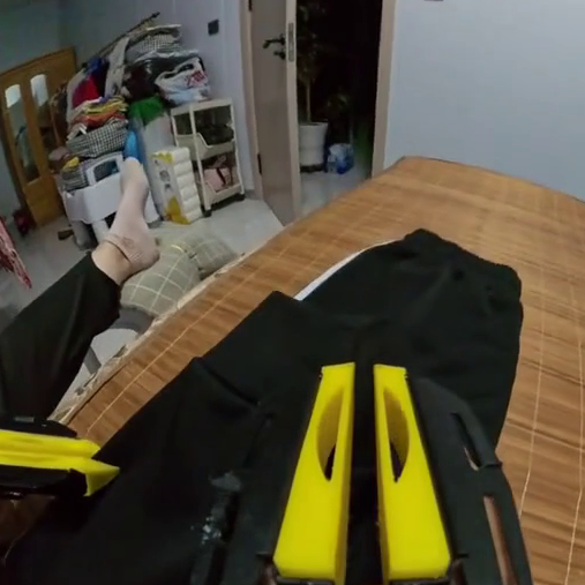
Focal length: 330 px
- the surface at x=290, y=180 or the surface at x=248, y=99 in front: the surface at x=290, y=180
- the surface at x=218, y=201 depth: 2.45 metres
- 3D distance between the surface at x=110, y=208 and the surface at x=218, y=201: 0.77 metres
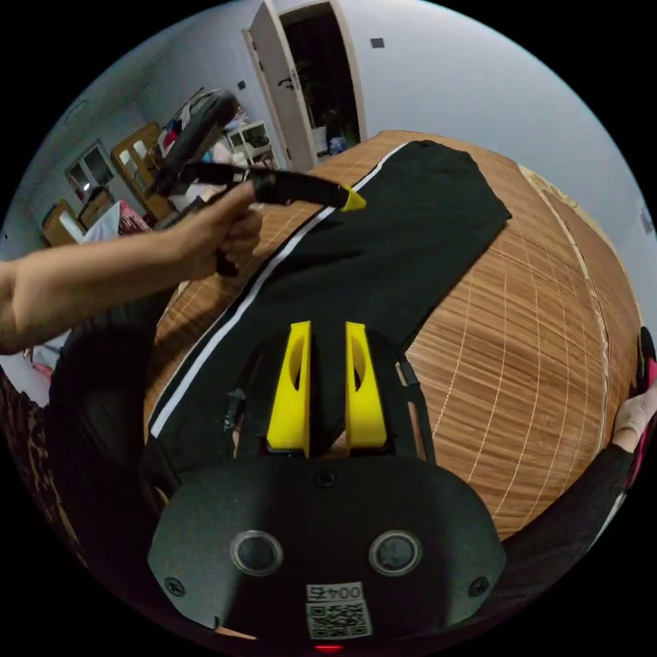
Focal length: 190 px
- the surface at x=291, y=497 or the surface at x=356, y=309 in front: the surface at x=291, y=497
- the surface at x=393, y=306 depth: 0.19 metres
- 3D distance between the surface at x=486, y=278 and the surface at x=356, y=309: 0.21 metres
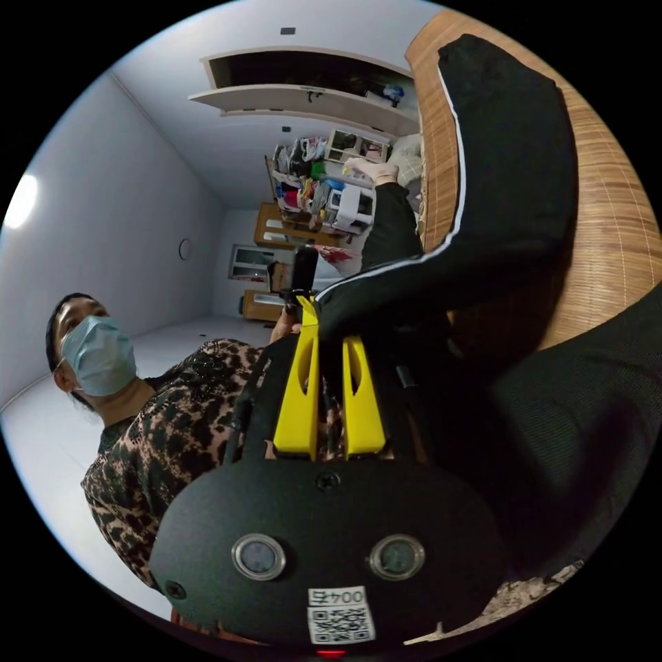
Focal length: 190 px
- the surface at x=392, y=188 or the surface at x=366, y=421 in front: the surface at x=366, y=421
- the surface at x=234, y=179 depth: 2.83 metres
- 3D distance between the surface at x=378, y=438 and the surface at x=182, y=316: 4.66 metres
